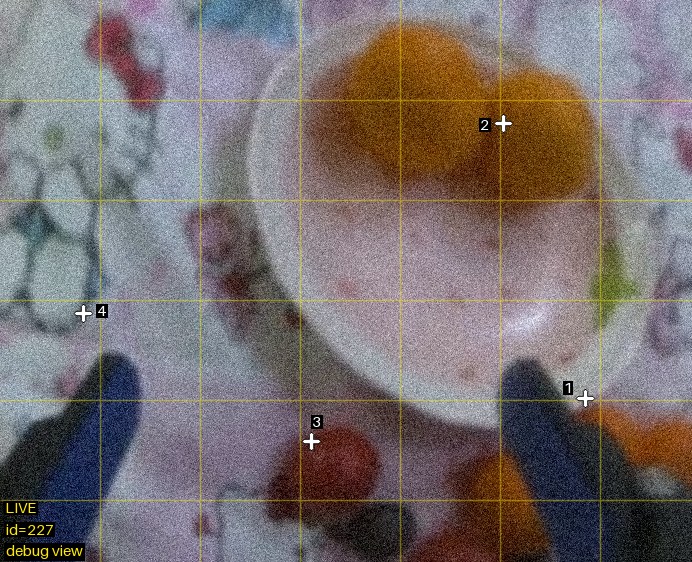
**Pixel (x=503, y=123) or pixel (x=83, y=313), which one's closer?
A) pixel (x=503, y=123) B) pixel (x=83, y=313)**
B

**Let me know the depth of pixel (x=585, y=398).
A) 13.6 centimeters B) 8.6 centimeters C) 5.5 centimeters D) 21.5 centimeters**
D

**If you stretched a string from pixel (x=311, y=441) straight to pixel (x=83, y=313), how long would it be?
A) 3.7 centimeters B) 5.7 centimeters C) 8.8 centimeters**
C

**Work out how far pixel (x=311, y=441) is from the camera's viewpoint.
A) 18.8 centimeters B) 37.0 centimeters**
A

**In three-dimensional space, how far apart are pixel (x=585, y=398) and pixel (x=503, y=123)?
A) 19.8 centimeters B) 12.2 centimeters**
B

